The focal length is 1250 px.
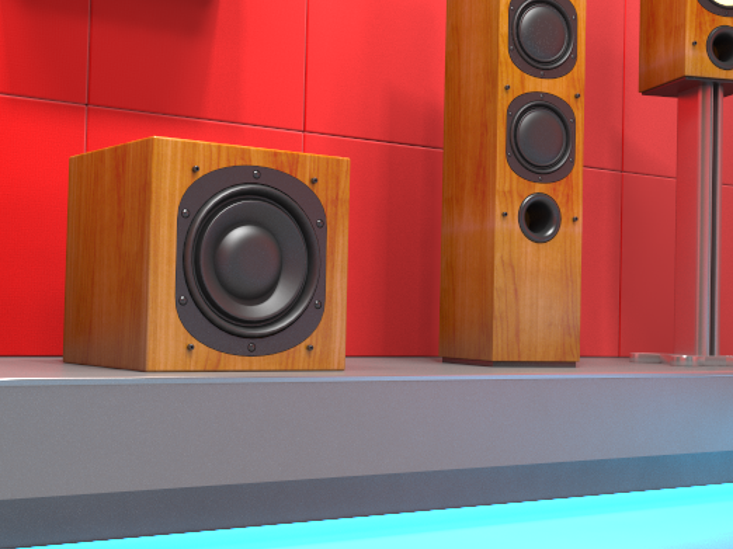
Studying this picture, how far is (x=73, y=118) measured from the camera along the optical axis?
2482mm

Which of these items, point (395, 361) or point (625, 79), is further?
point (625, 79)

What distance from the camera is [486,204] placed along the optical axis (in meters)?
2.46

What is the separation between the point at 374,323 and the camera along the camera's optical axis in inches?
113

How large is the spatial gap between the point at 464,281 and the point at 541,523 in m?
0.60

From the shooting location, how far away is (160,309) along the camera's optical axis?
1912mm

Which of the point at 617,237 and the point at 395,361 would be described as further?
the point at 617,237

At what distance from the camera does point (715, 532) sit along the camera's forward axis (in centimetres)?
202

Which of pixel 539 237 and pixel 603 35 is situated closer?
pixel 539 237

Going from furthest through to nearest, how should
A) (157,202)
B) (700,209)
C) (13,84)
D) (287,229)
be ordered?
1. (700,209)
2. (13,84)
3. (287,229)
4. (157,202)

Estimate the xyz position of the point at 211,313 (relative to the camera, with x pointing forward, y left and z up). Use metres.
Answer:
(1.95, 0.24, -0.06)

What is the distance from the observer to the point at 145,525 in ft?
6.29

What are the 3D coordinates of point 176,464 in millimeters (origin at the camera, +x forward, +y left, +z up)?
(1730, 262, -261)

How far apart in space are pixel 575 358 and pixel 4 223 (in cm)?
114

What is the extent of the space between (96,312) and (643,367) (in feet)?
3.82

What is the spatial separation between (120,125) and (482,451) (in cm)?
104

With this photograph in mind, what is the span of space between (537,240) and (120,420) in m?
1.05

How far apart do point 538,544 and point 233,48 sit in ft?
4.30

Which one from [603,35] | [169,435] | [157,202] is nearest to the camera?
[169,435]

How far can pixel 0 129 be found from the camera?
94.5 inches

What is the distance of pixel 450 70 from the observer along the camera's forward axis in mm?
2619

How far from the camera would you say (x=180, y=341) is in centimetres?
193

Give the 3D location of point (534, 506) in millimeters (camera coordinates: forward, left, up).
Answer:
(2288, -310, -428)
